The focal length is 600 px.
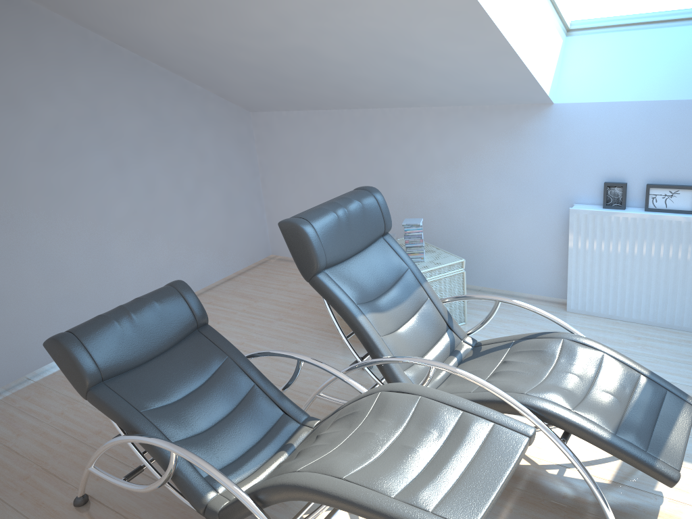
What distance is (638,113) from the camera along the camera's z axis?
3.86 meters

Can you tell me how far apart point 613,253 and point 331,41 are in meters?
2.37

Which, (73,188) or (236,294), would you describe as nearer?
(73,188)

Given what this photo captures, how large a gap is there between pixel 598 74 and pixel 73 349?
3.59 metres

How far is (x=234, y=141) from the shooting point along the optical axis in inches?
222

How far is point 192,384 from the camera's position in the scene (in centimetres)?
284

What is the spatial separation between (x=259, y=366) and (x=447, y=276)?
4.80 ft

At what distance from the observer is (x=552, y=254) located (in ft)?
14.8

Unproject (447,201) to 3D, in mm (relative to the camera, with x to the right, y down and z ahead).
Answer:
(821, -475, 4869)

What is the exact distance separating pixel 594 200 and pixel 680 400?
72.2 inches

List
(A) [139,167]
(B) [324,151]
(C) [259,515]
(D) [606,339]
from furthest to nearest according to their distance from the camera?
(B) [324,151] → (A) [139,167] → (D) [606,339] → (C) [259,515]

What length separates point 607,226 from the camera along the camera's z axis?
4.08 m

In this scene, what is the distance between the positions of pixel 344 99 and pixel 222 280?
2085 mm

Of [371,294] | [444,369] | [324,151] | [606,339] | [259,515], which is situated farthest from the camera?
[324,151]

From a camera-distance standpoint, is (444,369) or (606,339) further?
(606,339)

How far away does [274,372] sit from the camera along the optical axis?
4053 mm

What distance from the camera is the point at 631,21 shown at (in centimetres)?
394

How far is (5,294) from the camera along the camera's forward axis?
161 inches

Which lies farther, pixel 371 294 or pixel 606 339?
pixel 606 339

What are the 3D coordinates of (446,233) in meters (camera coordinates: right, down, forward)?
(0.83, -0.22, 4.97)

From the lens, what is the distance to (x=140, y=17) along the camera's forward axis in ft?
13.0

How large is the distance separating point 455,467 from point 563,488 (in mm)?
1097

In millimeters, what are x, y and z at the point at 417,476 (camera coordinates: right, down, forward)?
(238, 715, 1978)
